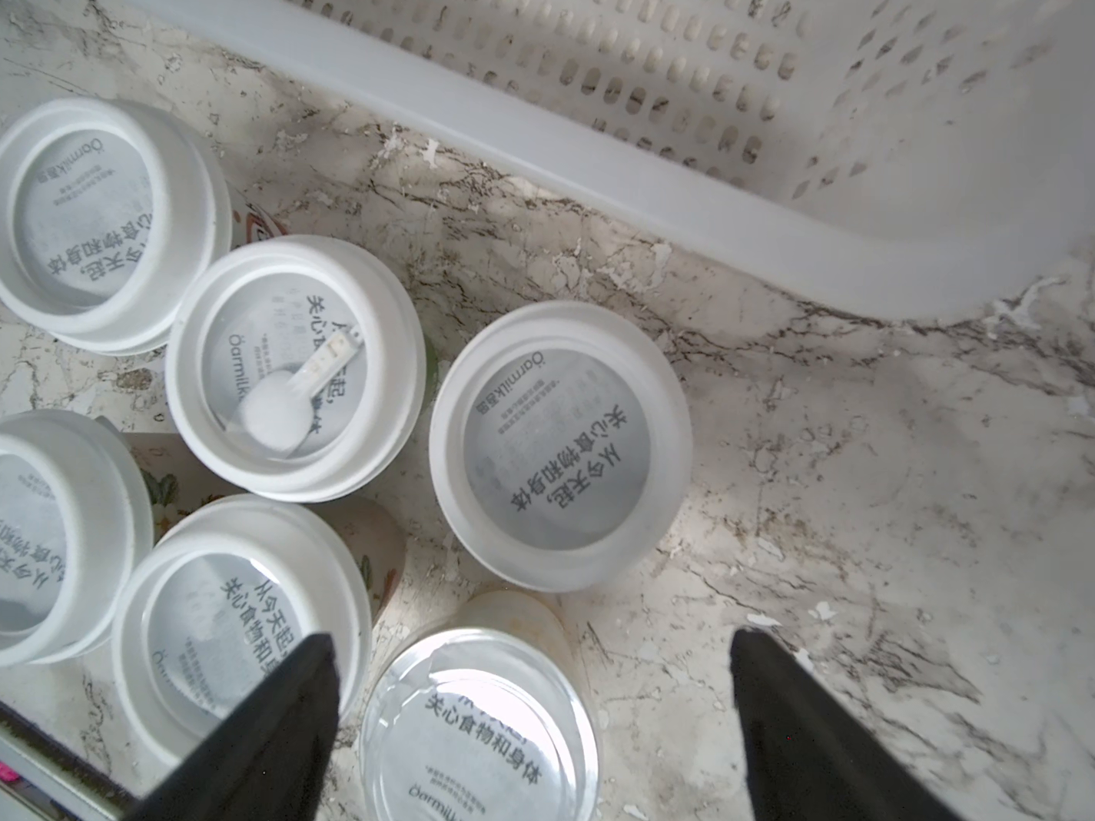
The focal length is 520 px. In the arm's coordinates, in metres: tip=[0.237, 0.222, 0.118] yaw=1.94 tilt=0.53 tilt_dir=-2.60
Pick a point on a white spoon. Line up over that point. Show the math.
White spoon: pixel (275, 411)
Going straight down, the gripper lands at: (539, 599)
Error right in the image ≈ -0.074 m
Error up in the image ≈ 0.044 m
Image right, in the arm's axes = (cos(yaw), sin(yaw)) = (cos(1.94), sin(1.94)) = (-0.361, 0.933)
Image up, in the arm's axes = (-sin(yaw), cos(yaw)) = (-0.933, -0.361)
Move = error right × image right + error up × image up = -0.074 × (-0.361, 0.933) + 0.044 × (-0.933, -0.361) = (-0.014, -0.085) m
New position = tip + move = (0.237, 0.222) + (-0.014, -0.085) = (0.223, 0.137) m
Length of the move = √((-0.014)² + (-0.085)²) = 0.086 m
Lined up already (within 0.02 m)? 0.086 ≥ 0.02, so no
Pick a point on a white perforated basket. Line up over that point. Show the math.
White perforated basket: pixel (746, 46)
Going straight down, the gripper lands at: (539, 599)
Error right in the image ≈ 0.074 m
Error up in the image ≈ 0.174 m
Image right, in the arm's axes = (cos(yaw), sin(yaw)) = (cos(1.94), sin(1.94)) = (-0.361, 0.933)
Image up, in the arm's axes = (-sin(yaw), cos(yaw)) = (-0.933, -0.361)
Move = error right × image right + error up × image up = 0.074 × (-0.361, 0.933) + 0.174 × (-0.933, -0.361) = (-0.189, 0.006) m
New position = tip + move = (0.237, 0.222) + (-0.189, 0.006) = (0.048, 0.228) m
Length of the move = √((-0.189)² + 0.006²) = 0.189 m
Lined up already (within 0.02 m)? 0.189 ≥ 0.02, so no
